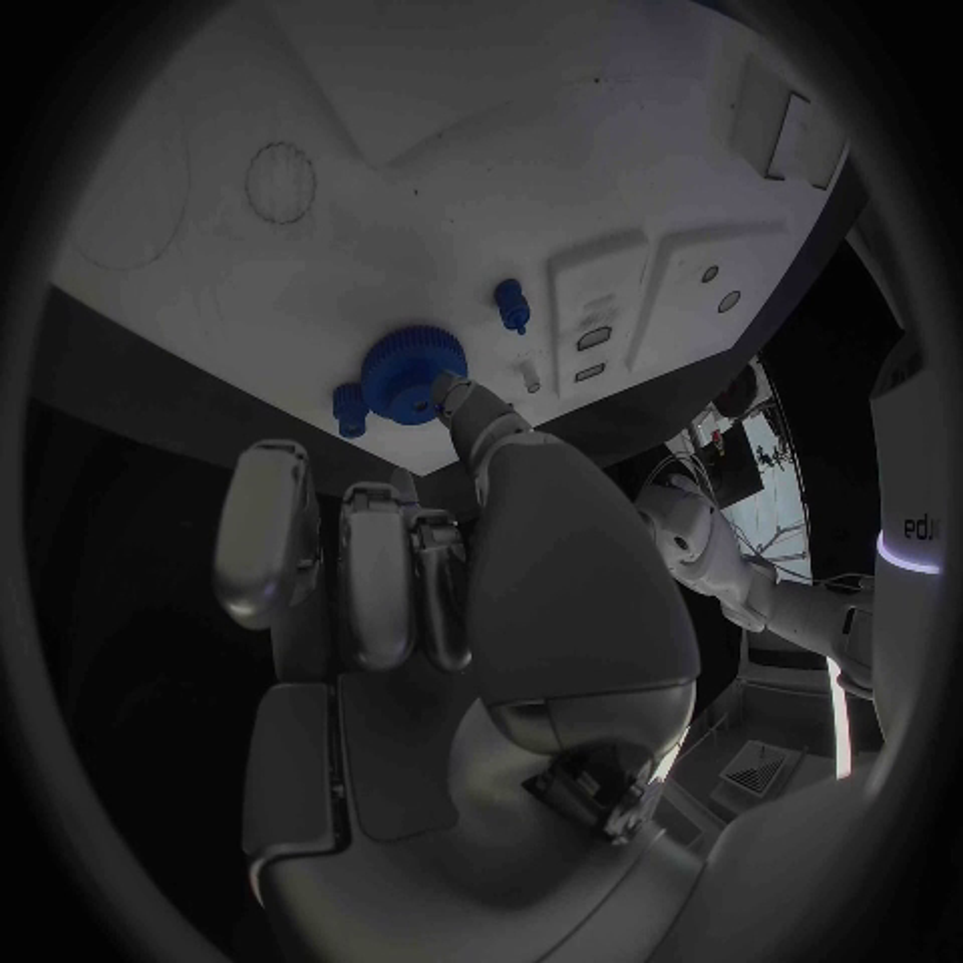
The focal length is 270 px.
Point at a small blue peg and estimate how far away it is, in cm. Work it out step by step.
Position in the image: (512, 305)
Edge pixels: (504, 282), (523, 334)
Apparent span = √((523 - 504)² + (334 - 282)²) = 55 px
Real span ≈ 2.2 cm
Depth = focal length · real span / apparent span = 270 · 2.2 / 55 = 10.8 cm
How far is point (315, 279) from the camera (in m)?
0.082
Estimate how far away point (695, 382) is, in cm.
27.7
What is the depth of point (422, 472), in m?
0.286
